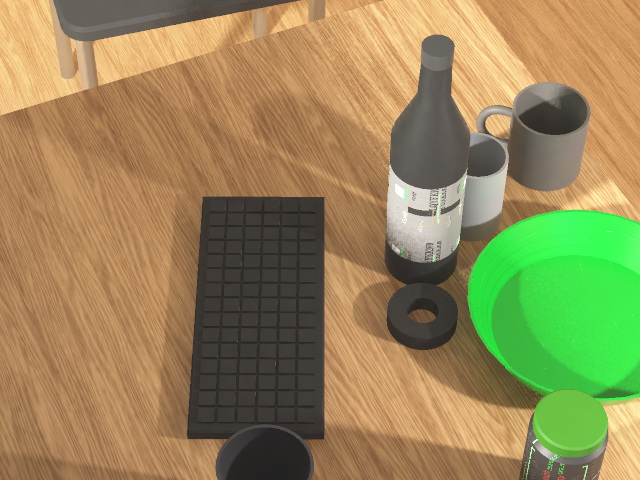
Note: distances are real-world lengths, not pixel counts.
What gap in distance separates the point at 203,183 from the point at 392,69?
0.907 ft

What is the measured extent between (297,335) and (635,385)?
335 millimetres

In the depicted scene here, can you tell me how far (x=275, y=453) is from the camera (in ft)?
4.790

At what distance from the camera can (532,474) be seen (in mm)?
1435

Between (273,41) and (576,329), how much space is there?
20.80 inches

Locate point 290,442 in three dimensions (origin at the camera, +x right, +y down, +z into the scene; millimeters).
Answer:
(-26, 180, 1441)

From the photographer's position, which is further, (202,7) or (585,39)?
(585,39)

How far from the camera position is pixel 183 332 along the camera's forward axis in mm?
1625

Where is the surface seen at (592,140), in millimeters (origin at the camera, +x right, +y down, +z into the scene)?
(501, -183, 2978)

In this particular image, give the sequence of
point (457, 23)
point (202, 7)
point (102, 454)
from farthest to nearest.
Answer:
1. point (202, 7)
2. point (457, 23)
3. point (102, 454)

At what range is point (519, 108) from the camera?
174.5 cm

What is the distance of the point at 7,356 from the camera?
1604mm

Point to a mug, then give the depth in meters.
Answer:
(537, 150), 1.706 meters

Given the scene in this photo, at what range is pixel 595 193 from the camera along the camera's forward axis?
174.9 centimetres

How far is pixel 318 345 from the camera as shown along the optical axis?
1.598 m

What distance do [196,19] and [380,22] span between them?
0.673 meters

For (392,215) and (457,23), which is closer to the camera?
(392,215)

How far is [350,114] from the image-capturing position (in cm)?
182.5

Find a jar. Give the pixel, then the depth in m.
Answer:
[565,438], 1.388 m
